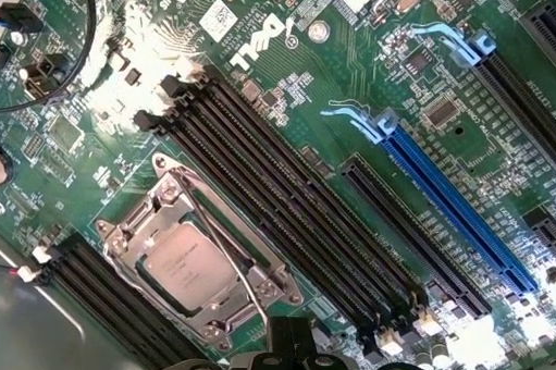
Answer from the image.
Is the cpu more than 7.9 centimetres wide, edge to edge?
No.
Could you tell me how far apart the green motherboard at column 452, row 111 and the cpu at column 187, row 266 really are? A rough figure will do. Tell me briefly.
roughly 14 centimetres
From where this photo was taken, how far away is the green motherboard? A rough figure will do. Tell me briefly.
About 17 centimetres from the camera.
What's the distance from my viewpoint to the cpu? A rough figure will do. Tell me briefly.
The cpu sits about 22 centimetres away.
